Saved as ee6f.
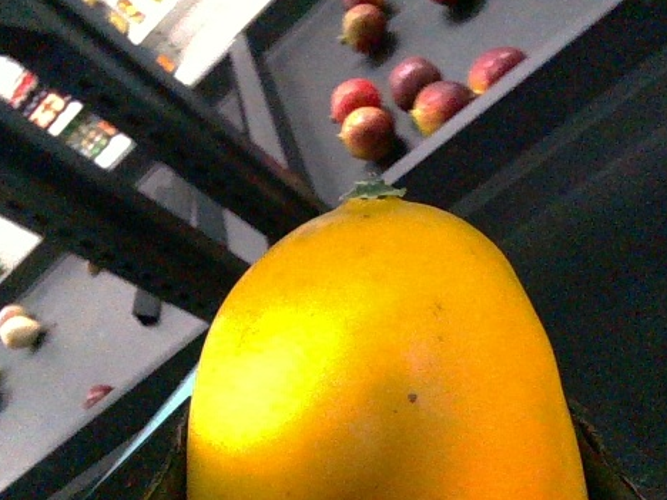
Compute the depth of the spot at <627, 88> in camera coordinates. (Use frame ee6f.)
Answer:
59.7 cm or so.
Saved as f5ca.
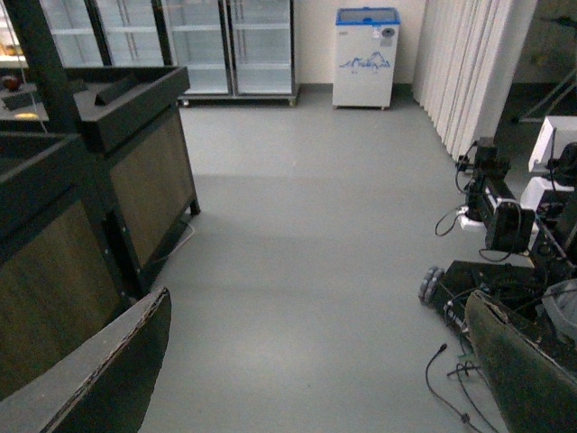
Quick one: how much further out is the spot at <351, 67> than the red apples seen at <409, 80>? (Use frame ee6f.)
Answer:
23.7 cm more distance.
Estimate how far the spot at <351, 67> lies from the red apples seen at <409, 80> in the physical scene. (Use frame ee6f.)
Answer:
The distance is about 26.5 cm.
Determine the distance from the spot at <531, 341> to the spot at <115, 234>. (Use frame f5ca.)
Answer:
The distance is about 120.3 cm.
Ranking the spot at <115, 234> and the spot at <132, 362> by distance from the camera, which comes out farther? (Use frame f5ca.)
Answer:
Probably the spot at <115, 234>.
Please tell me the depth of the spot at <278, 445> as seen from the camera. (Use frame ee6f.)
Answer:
That's 7.1 cm.
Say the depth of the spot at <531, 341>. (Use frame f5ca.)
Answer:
Maybe 7.7 cm.
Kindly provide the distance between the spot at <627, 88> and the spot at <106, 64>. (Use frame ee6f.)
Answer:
Roughly 50.7 cm in a straight line.
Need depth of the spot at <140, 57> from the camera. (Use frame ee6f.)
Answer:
Around 51.8 cm.
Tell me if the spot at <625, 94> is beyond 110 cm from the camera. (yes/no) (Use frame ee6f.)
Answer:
No.
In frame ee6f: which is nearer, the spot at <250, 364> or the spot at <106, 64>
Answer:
The spot at <250, 364> is closer.
